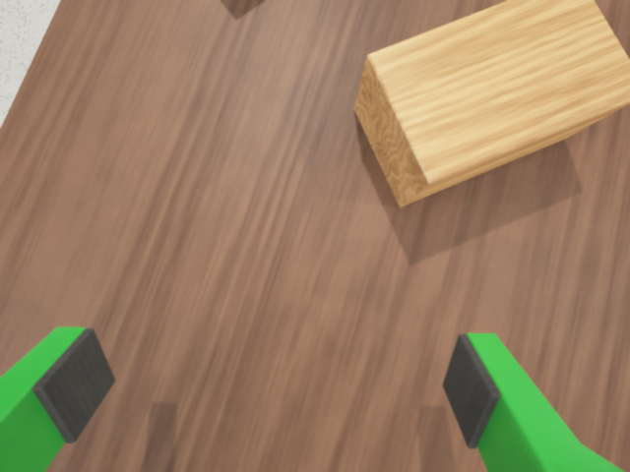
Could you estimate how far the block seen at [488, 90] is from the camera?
about 11.0 centimeters
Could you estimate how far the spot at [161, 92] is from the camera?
about 15.1 centimeters
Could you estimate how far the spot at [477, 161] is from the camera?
about 10.7 centimeters
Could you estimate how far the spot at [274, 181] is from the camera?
about 14.5 centimeters
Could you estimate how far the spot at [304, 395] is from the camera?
about 13.3 centimeters
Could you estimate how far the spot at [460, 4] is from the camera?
about 15.7 centimeters
